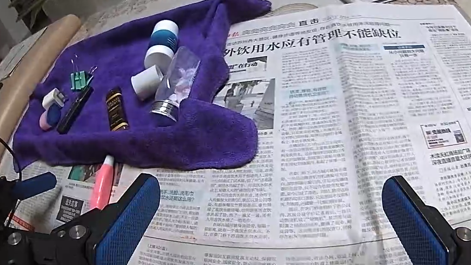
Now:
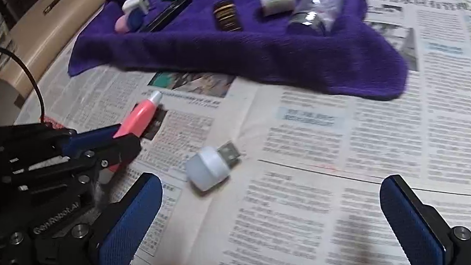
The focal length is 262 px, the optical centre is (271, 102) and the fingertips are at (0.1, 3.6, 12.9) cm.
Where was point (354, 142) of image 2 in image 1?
[210, 213]
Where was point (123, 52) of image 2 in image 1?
[46, 152]
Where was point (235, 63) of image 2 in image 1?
[118, 155]
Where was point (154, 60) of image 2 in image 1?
[67, 157]
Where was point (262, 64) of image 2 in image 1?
[134, 155]
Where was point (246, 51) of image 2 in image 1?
[119, 146]
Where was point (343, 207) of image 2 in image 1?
out of view
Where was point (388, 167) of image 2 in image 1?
[239, 232]
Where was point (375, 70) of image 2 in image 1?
[224, 142]
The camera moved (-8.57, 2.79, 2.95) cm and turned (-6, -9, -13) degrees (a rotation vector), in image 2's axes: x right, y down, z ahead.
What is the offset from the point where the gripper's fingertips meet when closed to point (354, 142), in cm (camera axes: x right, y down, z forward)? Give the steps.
Same point in image 1: (210, 213)
Lens distortion: too large to triangulate
Estimated depth ≈ 16.3 cm
Right of the camera ≈ 5.4 cm
Down from the camera ≈ 2.7 cm
Offset = (right, down, depth) - fingertips = (5.4, 2.7, 16.3) - (0.1, 3.6, 12.9) = (5.3, -0.9, 3.4) cm
If I closed now, would that point be between the fingertips? no
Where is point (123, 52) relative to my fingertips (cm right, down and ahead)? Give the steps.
Same point in image 1: (46, 152)
Lens distortion: too large to triangulate
Estimated depth ≈ 24.0 cm
Right of the camera ≈ -15.5 cm
Down from the camera ≈ -5.2 cm
Offset = (right, down, depth) - fingertips = (-15.5, -5.2, 24.0) - (0.1, 3.6, 12.9) = (-15.6, -8.8, 11.1) cm
If I closed now, would that point be between the fingertips? no
